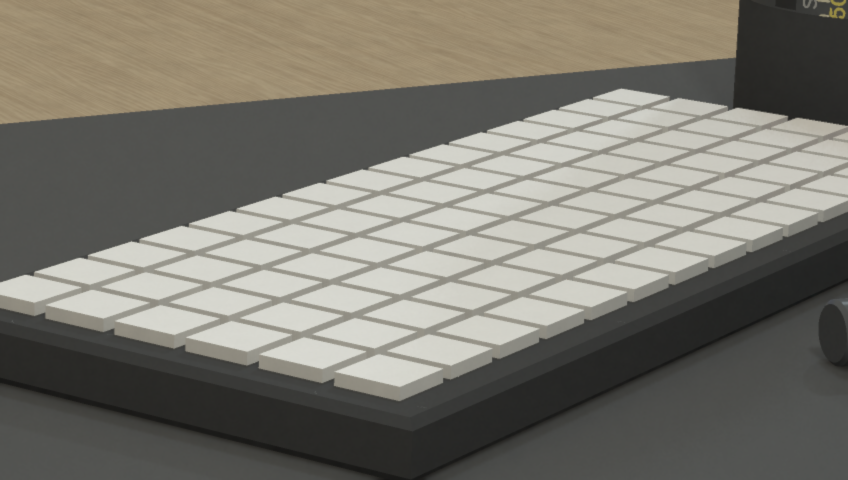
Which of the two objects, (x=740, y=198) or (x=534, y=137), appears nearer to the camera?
(x=740, y=198)

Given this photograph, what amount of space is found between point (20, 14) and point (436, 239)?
4568mm

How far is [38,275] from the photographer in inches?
28.47

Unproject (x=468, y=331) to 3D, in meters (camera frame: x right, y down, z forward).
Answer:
(0.009, 0.020, 0.690)

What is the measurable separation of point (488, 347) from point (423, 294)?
0.137 feet

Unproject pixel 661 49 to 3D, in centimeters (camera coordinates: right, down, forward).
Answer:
(38.0, -30.5, 517.5)

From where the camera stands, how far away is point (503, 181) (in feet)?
2.698

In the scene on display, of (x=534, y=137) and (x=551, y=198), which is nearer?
(x=551, y=198)

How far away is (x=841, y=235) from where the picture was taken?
796 mm

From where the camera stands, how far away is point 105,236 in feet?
2.697

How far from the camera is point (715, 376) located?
2.372 ft

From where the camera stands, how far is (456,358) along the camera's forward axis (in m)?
0.671

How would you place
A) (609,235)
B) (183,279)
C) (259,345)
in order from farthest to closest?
(609,235) > (183,279) > (259,345)

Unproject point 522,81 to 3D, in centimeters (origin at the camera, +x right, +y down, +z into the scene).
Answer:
(3.1, -5.0, 102.5)

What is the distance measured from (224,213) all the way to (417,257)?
5.8 centimetres

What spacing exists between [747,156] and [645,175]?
0.039 meters

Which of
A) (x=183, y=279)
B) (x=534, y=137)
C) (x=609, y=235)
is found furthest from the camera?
(x=534, y=137)

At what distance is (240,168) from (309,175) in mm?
20

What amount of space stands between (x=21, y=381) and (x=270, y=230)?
0.097m

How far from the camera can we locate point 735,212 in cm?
79.9

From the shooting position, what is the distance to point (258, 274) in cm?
72.8

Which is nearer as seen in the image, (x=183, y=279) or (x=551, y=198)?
(x=183, y=279)

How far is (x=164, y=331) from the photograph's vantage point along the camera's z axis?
0.682m
